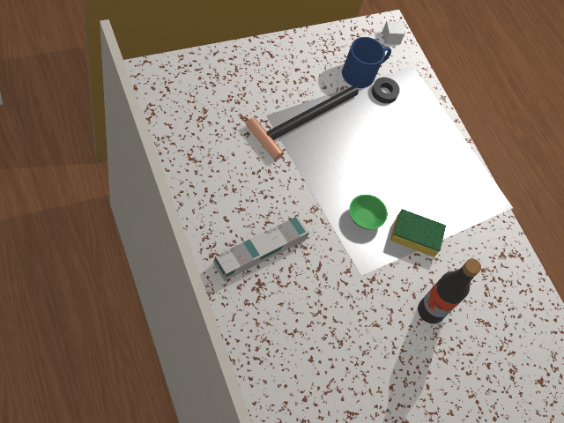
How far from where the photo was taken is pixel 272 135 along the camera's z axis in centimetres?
172.4

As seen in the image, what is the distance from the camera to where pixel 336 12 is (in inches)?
87.08

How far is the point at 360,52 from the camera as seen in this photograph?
1868 millimetres

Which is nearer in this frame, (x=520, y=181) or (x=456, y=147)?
(x=456, y=147)

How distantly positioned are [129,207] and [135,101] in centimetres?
46.2

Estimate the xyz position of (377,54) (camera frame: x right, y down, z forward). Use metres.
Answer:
(0.232, -0.382, 1.845)

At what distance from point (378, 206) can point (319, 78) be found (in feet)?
1.229

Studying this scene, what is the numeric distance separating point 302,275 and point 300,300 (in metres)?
0.058

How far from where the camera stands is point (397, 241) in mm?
1662

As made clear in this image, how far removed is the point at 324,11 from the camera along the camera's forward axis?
7.167 feet

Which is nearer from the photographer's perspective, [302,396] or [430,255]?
[302,396]

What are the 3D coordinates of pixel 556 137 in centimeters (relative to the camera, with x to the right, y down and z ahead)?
(102.0, -27.3, 282.3)

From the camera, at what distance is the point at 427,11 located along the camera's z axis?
3019 mm

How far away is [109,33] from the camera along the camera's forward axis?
1.646 metres

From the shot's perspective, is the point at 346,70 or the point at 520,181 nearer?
the point at 346,70

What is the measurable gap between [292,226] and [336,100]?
370 mm

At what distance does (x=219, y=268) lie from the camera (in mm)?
1549
